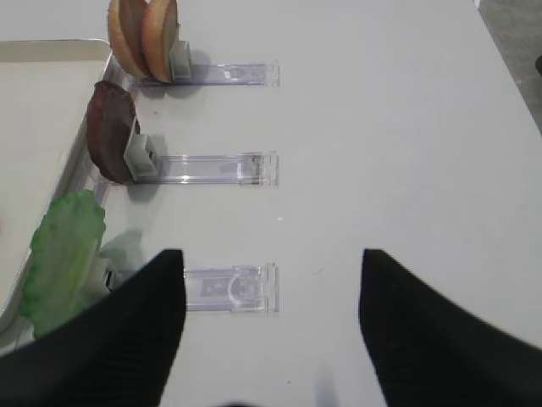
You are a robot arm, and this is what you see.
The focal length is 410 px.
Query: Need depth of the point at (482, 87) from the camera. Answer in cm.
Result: 46.4 cm
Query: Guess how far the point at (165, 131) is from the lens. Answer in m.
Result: 0.414 m
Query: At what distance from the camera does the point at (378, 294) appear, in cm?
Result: 10.6 cm
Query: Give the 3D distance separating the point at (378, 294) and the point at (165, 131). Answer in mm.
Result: 346 mm
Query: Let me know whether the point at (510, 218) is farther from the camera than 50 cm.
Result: No
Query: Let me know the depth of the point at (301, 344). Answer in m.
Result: 0.286 m
